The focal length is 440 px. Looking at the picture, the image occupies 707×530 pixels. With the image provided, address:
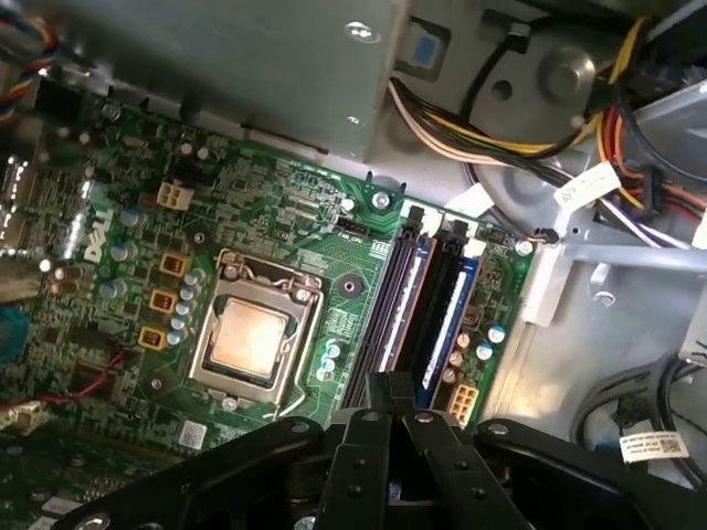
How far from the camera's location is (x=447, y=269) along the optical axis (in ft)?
0.64

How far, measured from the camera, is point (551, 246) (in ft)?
0.70

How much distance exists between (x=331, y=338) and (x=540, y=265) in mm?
109

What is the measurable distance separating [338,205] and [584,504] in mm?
151

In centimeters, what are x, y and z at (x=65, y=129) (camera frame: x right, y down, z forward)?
(-12.8, -6.2, 19.1)

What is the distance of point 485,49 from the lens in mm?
210

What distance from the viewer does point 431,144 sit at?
0.20 meters

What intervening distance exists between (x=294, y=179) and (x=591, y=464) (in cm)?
16.1

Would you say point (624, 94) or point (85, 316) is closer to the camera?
point (624, 94)

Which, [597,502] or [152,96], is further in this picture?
[152,96]

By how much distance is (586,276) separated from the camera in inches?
8.96

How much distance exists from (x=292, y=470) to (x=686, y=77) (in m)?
0.17

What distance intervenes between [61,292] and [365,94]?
0.593 feet

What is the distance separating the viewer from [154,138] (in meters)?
0.20

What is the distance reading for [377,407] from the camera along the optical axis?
135mm

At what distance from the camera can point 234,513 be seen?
94mm

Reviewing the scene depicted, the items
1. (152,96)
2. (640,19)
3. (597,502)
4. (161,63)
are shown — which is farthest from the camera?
(152,96)

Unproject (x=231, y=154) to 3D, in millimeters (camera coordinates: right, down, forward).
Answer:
(-58, -54, 204)

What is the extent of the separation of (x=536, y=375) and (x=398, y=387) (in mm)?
120

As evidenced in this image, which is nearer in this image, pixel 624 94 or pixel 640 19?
pixel 624 94

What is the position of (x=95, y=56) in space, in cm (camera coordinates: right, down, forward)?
(-10.1, -8.3, 16.8)

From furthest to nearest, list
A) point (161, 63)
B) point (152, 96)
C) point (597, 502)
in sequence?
point (152, 96) → point (161, 63) → point (597, 502)

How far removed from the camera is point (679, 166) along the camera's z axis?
7.28 inches
